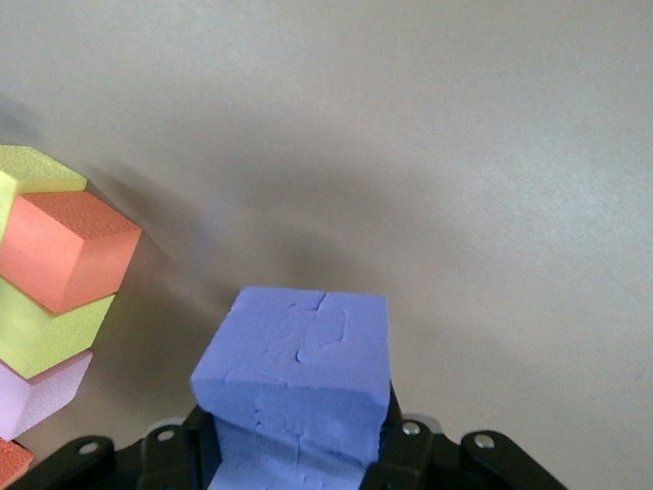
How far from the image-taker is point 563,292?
0.25 m

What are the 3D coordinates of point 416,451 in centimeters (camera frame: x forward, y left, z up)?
(10.3, -2.3, -5.4)

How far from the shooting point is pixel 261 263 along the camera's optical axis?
294mm

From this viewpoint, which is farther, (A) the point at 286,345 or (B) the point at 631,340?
(B) the point at 631,340

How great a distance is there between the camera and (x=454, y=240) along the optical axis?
0.26 metres

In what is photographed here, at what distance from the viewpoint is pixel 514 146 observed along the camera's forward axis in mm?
241

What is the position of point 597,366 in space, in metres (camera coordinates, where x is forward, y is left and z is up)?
(0.250, -0.172, -0.077)

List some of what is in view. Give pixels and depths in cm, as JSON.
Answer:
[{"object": "purple cube", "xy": [296, 373], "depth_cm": 12.6}]

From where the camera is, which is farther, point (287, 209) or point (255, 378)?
point (287, 209)

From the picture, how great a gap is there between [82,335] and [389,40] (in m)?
0.33

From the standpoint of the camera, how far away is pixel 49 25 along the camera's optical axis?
0.30 m

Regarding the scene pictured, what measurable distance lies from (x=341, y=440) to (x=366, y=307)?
0.173 feet

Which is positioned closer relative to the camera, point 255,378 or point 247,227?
point 255,378

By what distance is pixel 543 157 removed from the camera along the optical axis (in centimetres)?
23.8

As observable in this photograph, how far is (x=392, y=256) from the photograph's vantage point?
0.884ft

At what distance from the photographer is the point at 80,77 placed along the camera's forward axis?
0.999ft

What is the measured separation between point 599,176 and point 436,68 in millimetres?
117

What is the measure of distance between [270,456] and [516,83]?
237 millimetres
